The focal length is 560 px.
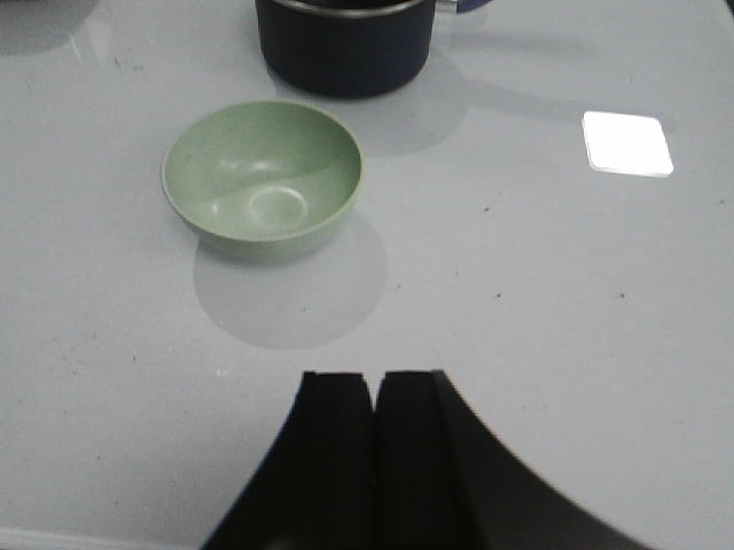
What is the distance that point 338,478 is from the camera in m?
0.080

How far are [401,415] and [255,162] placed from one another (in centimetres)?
38.6

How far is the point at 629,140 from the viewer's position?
1.635 ft

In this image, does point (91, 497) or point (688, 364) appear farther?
point (688, 364)

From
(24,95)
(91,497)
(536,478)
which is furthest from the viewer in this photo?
(24,95)

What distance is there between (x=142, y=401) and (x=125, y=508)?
5.9cm

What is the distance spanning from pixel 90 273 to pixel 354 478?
36.0cm

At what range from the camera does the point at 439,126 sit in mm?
498

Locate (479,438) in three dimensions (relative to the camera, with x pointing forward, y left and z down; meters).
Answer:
(0.088, -0.018, 0.027)

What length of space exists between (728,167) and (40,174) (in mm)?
562

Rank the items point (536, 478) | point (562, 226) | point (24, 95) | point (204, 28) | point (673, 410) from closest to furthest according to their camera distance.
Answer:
point (536, 478) → point (673, 410) → point (562, 226) → point (24, 95) → point (204, 28)

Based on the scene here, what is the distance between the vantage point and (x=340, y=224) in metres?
0.385

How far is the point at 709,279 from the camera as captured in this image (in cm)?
41.5

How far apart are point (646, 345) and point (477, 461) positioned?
0.345 m

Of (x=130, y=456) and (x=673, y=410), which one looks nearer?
(x=130, y=456)

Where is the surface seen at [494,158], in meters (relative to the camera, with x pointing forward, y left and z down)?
(0.477, -0.111, -0.087)

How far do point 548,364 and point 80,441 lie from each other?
0.286 metres

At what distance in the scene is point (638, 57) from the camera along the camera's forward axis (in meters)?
0.573

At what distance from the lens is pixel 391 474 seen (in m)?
0.085

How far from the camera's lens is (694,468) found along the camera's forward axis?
0.334 metres

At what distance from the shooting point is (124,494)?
1.015ft

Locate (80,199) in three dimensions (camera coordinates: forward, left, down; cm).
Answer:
(42.6, 21.1, -4.6)

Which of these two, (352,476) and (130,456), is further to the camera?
(130,456)
